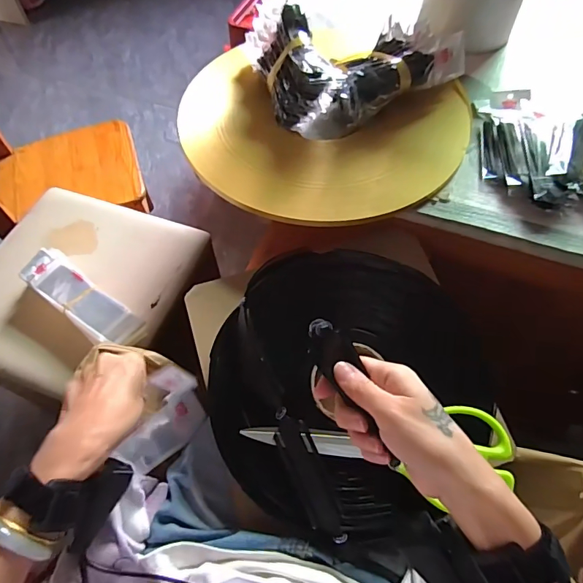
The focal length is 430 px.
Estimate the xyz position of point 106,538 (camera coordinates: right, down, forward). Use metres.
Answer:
(-0.158, 0.211, 0.365)

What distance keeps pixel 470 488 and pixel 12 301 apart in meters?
0.672

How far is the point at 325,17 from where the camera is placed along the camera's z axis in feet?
2.367

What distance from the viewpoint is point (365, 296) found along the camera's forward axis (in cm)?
46.6

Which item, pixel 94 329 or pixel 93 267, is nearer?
pixel 94 329

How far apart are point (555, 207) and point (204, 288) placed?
41.8 centimetres

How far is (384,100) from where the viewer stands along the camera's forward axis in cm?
55.6

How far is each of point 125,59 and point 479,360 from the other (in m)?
1.679

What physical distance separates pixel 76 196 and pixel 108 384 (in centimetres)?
54.5

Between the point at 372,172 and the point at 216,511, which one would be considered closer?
the point at 216,511

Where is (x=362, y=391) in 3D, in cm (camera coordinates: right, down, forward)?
(5.0, 7.1, 30.2)

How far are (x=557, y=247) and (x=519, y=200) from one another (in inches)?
2.76

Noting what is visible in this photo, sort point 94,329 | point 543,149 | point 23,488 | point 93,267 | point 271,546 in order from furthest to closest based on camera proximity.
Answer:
point 93,267
point 94,329
point 543,149
point 271,546
point 23,488

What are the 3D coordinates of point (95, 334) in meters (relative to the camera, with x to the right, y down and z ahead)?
(-0.268, 0.058, 0.585)

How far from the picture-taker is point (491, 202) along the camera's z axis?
0.505 metres

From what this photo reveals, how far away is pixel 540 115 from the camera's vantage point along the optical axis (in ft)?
1.740

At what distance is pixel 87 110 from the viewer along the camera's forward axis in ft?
5.094

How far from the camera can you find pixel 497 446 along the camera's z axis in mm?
408

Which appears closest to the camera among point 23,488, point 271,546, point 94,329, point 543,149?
point 23,488

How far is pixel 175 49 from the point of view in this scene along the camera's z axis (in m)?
1.642

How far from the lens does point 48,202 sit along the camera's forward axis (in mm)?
769

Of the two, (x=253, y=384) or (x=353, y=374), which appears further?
(x=253, y=384)

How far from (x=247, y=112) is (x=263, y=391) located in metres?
0.376
